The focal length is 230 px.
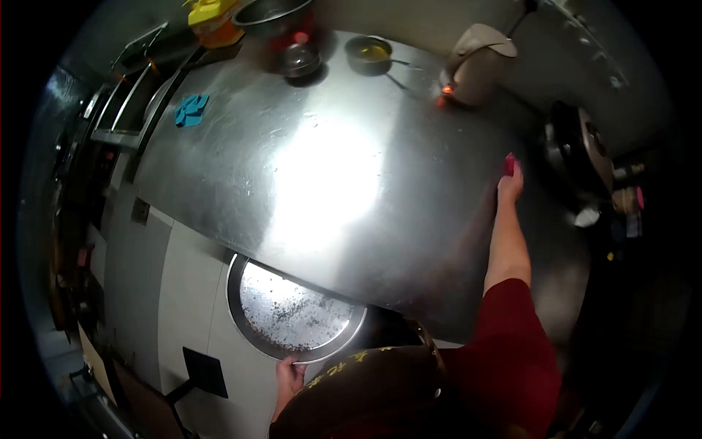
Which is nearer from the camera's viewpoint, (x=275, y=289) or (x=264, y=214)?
(x=264, y=214)

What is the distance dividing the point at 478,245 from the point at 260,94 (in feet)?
2.439

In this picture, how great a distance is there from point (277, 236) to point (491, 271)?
1.534 feet

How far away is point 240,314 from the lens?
0.535 m

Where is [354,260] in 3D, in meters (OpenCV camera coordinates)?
(-0.005, 0.069, 0.497)

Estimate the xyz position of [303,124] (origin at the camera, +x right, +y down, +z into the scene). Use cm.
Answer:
(-13.8, -27.2, 52.6)

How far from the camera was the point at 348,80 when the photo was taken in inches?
21.37

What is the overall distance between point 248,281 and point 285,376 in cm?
28.7

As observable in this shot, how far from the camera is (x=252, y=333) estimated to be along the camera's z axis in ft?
1.760

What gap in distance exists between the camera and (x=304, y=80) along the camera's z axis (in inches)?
21.08

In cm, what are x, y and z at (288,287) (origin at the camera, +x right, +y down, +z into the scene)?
(-19.4, 16.7, 61.0)

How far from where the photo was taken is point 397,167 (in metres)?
0.512

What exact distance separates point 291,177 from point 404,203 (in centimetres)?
27.5

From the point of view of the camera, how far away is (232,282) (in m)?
0.537

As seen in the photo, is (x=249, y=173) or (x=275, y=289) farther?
(x=275, y=289)

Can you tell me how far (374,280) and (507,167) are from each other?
0.472 metres

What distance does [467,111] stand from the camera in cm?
57.0

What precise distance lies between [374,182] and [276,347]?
0.514m

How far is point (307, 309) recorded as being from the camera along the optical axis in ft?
1.965

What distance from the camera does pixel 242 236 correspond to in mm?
501
